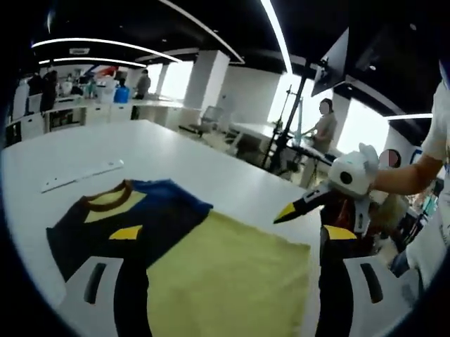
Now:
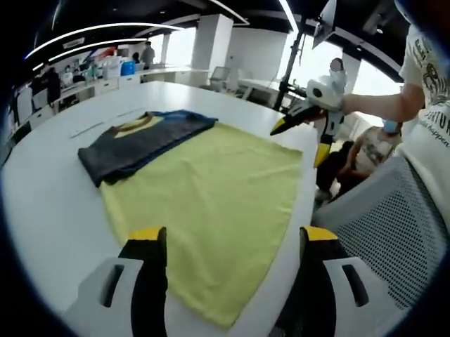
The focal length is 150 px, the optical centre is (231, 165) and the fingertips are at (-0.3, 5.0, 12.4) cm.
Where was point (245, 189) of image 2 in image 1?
[250, 320]
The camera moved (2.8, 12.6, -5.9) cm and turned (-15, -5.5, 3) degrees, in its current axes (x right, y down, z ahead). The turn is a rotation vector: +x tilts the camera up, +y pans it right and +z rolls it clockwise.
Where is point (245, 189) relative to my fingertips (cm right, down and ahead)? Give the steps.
Match in image 1: (250, 320)
Lens distortion: too large to triangulate
Depth by eye ~ 21.8 cm
Right of the camera = (x - centre x) * depth / focal length = (245 - 231) * 21.8 / 150 = 2.0 cm
Down from the camera = (y - centre y) * depth / focal length = (189 - 165) * 21.8 / 150 = 3.5 cm
Offset = (right, down, depth) - fingertips = (2.0, 3.5, 21.8) - (-0.3, 5.0, 12.4) = (2.3, -1.5, 9.4) cm
Is that point where the fingertips would close? no
